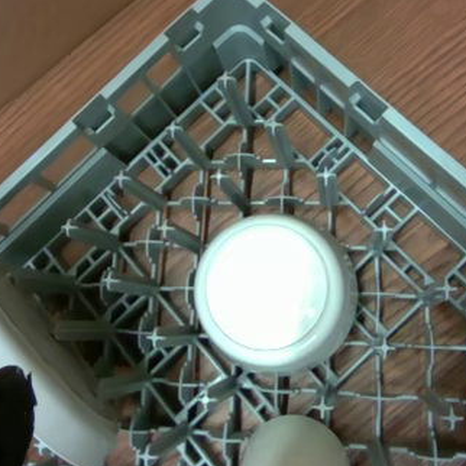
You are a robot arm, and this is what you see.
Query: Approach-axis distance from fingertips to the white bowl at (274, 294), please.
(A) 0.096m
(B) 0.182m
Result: (B) 0.182m
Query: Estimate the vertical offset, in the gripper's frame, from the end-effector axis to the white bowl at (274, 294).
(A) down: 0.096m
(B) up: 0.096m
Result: (A) down: 0.096m
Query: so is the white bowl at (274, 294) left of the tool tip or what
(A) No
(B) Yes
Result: (A) No
